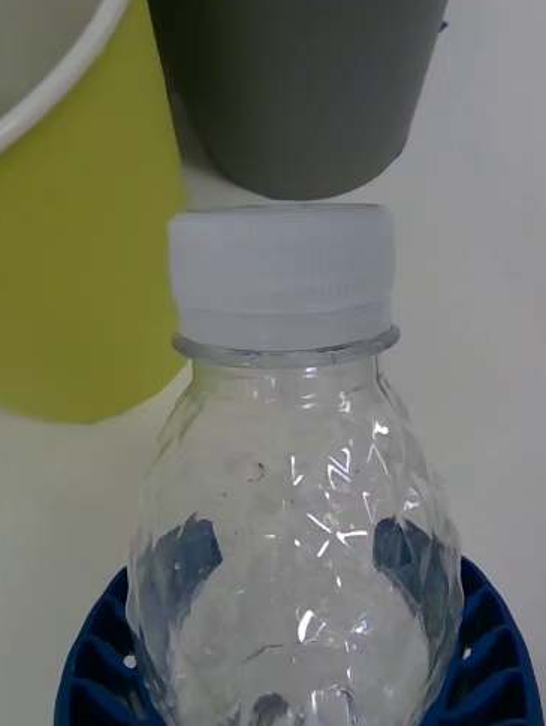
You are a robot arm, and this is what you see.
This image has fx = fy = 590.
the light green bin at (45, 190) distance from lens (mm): 170
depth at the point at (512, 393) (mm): 333
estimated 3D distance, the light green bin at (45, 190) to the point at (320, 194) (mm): 253
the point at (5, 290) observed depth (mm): 197
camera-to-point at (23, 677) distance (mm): 312
